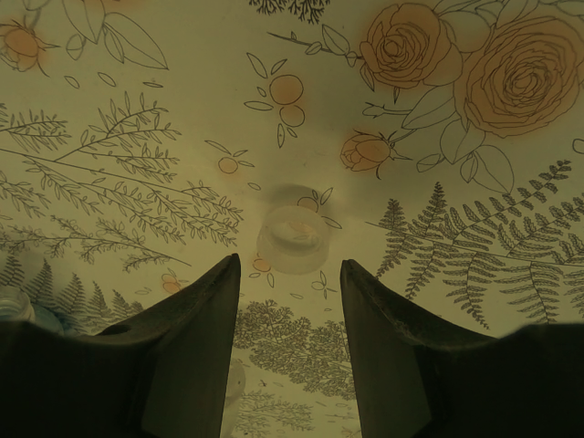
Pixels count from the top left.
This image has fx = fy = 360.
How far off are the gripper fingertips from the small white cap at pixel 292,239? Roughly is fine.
3 cm.
